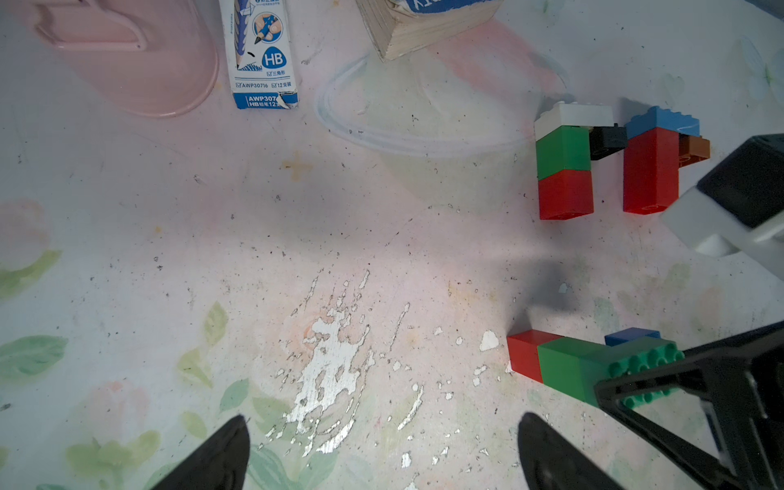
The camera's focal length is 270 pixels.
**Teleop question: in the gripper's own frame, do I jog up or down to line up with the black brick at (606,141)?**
Up

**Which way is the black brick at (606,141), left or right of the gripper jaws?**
Right

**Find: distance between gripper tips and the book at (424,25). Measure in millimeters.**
272 mm

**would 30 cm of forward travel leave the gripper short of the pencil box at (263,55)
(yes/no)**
No

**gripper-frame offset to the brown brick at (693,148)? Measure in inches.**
Right 13.0 in, up 2.3 in, forward 9.9 in

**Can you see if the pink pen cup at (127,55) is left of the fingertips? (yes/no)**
Yes

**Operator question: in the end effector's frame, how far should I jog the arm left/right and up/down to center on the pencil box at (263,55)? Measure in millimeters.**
Left 93 mm, up 126 mm

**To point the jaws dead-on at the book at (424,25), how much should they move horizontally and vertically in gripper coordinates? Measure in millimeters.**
Right 34 mm, up 149 mm

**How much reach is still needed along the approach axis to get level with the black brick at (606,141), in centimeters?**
22.6 cm

